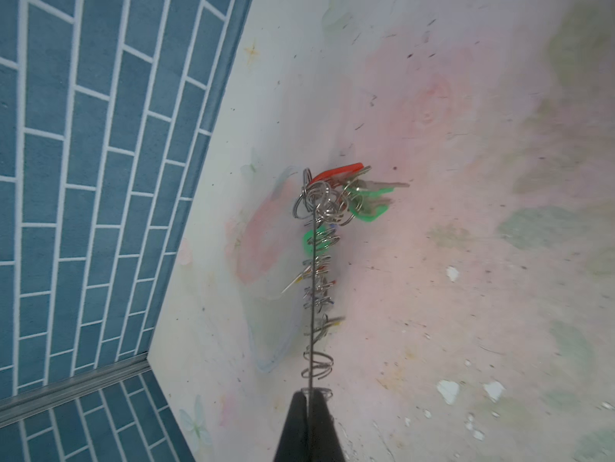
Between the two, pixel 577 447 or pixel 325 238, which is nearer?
pixel 577 447

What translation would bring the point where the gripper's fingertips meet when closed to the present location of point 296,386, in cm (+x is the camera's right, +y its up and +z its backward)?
(-1.3, -13.5, -24.0)

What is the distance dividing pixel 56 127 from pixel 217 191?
0.661 ft

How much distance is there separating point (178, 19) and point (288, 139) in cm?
20.8

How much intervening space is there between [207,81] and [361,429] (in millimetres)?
498

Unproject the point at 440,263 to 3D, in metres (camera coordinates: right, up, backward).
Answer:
(0.120, -0.029, -0.233)

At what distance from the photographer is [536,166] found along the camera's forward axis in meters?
0.20

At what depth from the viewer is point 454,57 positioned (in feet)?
0.76

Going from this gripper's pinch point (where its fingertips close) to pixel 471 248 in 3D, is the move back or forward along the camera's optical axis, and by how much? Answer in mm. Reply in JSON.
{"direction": "forward", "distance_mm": 129}

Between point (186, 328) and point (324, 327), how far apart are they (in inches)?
13.09

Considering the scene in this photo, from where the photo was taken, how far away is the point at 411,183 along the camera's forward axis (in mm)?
250

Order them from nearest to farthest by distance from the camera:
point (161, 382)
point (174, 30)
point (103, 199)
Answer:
point (174, 30)
point (103, 199)
point (161, 382)

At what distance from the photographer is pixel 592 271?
0.18 metres

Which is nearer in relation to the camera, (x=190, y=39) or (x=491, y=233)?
(x=491, y=233)

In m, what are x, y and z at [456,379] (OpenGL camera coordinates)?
(0.132, -0.124, -0.222)

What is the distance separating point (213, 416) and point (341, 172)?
45.3cm

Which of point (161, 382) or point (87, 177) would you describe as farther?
point (161, 382)

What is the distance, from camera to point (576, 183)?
0.605 feet

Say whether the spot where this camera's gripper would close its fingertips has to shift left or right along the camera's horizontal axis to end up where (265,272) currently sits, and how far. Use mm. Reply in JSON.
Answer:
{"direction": "left", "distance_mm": 59}

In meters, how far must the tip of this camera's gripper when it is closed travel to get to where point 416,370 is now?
0.20

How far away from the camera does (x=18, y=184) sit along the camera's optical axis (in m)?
0.33

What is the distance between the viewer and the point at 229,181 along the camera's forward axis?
0.41 metres

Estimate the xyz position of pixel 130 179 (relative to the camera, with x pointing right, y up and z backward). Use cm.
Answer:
(-28.3, 7.5, -41.8)

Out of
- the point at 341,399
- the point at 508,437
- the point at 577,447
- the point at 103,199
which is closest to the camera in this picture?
the point at 577,447

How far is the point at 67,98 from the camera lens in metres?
0.33

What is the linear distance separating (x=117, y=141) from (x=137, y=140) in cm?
2.5

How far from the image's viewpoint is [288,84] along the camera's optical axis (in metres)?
0.34
